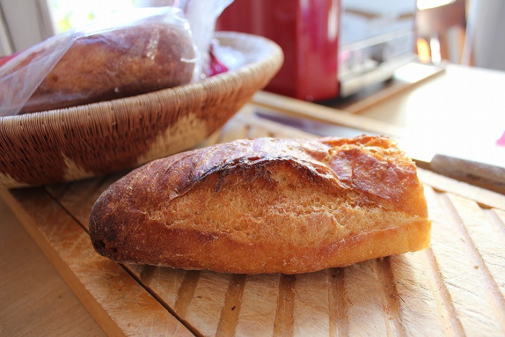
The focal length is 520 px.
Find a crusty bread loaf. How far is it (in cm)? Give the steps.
Pixel: (266, 207)
Opposite edges: (92, 219), (423, 196)
Size in pixels = sqrt((423 - 92)^2 + (219 - 196)^2) = 332 px
True size ≈ 18.0 cm
Depth = focal length * true size / size in pixels = 520 * 18.0 / 332 = 28.2 cm
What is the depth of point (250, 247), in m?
0.277
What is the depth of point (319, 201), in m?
0.285
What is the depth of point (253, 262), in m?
0.279
